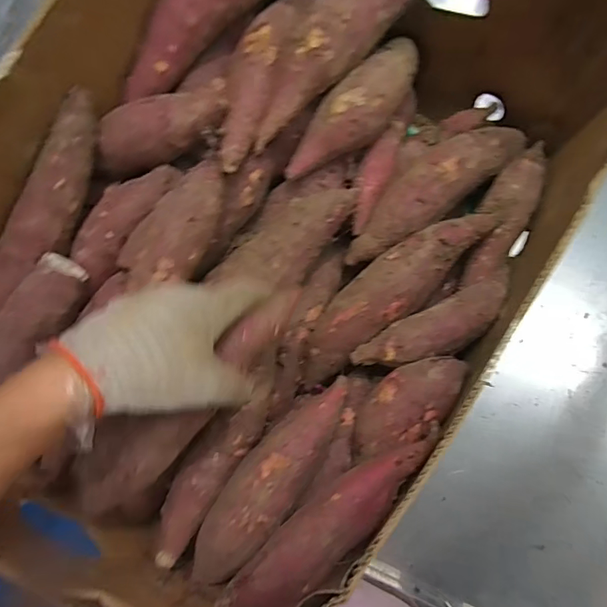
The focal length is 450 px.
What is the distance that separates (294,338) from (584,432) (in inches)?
13.33

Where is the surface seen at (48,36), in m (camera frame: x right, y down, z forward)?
(-0.169, -0.174, 0.334)

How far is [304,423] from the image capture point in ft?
1.127

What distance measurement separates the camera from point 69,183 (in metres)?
0.379

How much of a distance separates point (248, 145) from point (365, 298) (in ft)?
0.518

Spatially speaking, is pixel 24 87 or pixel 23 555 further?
pixel 24 87

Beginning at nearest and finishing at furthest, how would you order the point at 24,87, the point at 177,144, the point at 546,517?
the point at 24,87
the point at 177,144
the point at 546,517

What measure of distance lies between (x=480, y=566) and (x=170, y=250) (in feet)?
1.457

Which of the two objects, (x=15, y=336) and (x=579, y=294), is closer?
(x=15, y=336)

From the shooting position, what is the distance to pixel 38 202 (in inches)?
14.71

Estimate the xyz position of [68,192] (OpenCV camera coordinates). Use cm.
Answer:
(-18.4, -8.5, 38.0)

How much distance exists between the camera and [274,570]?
0.301 m

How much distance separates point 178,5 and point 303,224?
0.195m

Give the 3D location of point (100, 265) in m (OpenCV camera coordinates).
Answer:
(-0.168, -0.029, 0.394)

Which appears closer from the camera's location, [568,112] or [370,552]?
[370,552]

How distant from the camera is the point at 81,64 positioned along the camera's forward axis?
372 millimetres

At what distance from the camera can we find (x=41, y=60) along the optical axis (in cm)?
33.9

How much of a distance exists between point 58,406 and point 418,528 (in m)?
0.395

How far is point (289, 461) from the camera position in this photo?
0.332 m

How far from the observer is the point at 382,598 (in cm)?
38.4

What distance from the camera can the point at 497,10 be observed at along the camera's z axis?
1.251ft

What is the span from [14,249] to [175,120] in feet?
0.523

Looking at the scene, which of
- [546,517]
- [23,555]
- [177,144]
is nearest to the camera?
[23,555]
